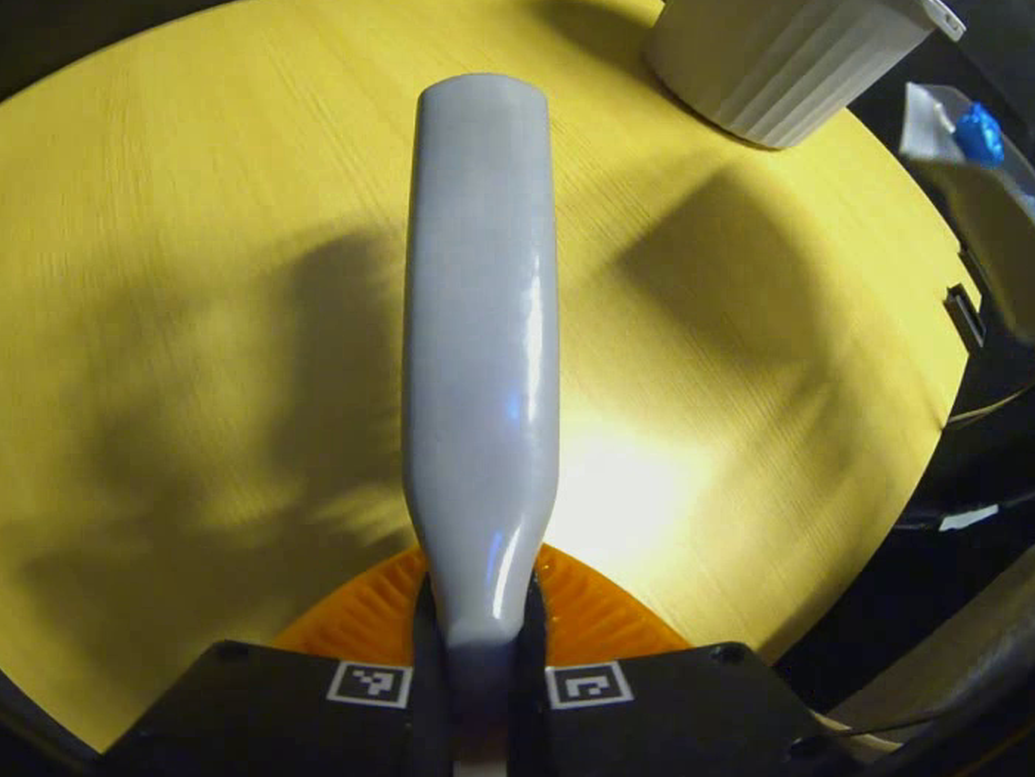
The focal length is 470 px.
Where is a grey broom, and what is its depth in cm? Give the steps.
Position in the image: (480, 337)
Edges: (405, 462), (557, 462)
Apparent size = 557 - 405 = 152 px
Physical size ~ 3.1 cm
Depth = focal length * physical size / apparent size = 470 * 3.1 / 152 = 9.6 cm
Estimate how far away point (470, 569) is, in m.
0.084
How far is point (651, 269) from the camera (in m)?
0.196
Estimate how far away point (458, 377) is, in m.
0.090
